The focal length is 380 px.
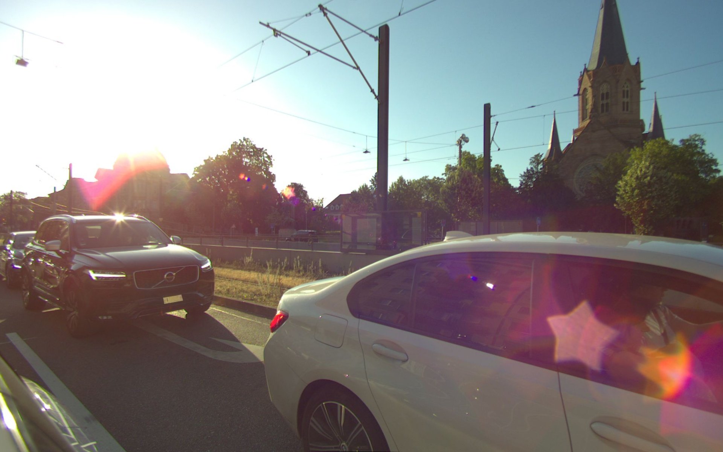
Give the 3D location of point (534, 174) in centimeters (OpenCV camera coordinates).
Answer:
(3120, -856, 6549)

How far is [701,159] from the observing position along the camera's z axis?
47925 millimetres

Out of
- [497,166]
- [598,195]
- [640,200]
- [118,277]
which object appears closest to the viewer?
[118,277]

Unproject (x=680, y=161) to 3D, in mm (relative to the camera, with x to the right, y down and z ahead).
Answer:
(41616, -7847, 48156)

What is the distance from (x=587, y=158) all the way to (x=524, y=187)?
77.7ft

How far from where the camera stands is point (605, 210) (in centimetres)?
5771

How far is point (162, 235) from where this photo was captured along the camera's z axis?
7002 millimetres

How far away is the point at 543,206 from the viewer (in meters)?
60.8

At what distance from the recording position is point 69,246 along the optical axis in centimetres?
573

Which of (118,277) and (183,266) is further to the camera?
(183,266)

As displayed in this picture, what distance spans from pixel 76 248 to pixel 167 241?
142cm

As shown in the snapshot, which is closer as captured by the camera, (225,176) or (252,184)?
(252,184)

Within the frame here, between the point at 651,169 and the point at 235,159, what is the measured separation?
6457cm

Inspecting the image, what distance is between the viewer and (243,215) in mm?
76151

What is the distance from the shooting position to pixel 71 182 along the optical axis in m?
34.8

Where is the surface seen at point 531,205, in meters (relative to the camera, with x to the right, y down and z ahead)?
(28.81, -3.05, 61.49)

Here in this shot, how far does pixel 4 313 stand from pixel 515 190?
70194 mm

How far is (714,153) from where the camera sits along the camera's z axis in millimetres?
47129

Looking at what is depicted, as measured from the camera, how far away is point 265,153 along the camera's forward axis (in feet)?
257

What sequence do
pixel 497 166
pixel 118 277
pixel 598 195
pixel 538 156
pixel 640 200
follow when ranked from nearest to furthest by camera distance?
1. pixel 118 277
2. pixel 640 200
3. pixel 598 195
4. pixel 538 156
5. pixel 497 166

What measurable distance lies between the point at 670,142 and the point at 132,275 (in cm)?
6965

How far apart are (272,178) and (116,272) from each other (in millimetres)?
74459

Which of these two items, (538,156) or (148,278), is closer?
(148,278)
